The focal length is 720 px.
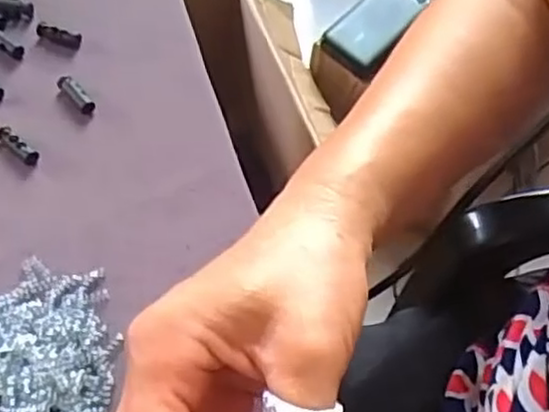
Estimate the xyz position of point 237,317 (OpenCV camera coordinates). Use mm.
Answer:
(-12, 36, 232)

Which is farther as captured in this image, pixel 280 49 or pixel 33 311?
pixel 280 49

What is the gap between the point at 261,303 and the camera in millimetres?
233

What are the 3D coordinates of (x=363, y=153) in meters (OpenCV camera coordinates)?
(0.035, -0.021, 0.286)

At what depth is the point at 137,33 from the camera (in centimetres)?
42.6

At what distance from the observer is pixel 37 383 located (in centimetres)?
30.6

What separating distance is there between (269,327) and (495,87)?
183mm

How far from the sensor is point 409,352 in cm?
43.7

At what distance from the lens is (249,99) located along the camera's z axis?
928 millimetres

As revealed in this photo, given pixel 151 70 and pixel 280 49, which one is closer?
pixel 151 70

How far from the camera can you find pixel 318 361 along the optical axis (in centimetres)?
22.4

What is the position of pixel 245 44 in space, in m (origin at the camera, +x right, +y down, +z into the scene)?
(-0.035, -0.196, 0.890)

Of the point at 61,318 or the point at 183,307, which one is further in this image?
the point at 61,318

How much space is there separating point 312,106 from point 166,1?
44.4cm

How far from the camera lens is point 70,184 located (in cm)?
38.0

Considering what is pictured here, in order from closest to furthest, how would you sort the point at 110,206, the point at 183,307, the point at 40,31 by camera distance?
1. the point at 183,307
2. the point at 110,206
3. the point at 40,31

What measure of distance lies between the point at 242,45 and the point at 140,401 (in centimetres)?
71.3

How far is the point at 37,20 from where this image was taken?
42.2 cm

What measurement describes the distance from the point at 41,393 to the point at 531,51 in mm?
272

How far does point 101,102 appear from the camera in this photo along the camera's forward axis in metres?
0.40

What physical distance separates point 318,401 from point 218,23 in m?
0.72

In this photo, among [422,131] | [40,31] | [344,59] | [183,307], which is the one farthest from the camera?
[344,59]

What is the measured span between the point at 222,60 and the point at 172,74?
496 millimetres
